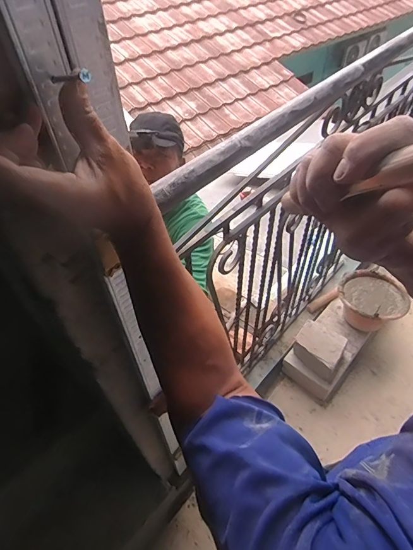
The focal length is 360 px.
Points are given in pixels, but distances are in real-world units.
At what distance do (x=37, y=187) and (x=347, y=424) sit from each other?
1.391 metres

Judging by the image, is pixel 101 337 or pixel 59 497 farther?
pixel 59 497

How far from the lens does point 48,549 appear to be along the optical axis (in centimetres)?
106.7

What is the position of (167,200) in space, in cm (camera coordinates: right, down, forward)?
(-5.6, -10.7, 51.4)

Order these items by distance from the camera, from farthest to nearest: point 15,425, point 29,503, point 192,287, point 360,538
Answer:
point 15,425, point 29,503, point 192,287, point 360,538

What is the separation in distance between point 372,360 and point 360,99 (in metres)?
1.018

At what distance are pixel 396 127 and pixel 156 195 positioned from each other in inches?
14.07

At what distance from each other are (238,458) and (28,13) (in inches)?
13.66

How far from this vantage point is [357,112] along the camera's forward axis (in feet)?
3.126

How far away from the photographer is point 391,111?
1.129 meters

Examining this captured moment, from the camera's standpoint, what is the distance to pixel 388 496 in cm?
22.8

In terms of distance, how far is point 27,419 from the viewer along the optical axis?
1.288 m

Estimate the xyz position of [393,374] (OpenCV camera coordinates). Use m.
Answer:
(0.762, 0.409, 1.452)

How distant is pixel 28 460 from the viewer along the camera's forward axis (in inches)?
47.00

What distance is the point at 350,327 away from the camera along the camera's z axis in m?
1.467

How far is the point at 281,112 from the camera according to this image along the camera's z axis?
65.7 cm

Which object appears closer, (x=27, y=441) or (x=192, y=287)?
(x=192, y=287)

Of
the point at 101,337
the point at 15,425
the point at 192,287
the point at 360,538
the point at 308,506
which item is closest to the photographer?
the point at 360,538

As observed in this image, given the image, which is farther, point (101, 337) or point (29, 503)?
point (29, 503)

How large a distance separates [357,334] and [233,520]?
1.346m

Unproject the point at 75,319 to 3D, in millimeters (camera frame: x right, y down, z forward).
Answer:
(-161, 55, 438)

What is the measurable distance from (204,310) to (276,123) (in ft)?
1.442

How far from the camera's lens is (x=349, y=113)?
0.923m
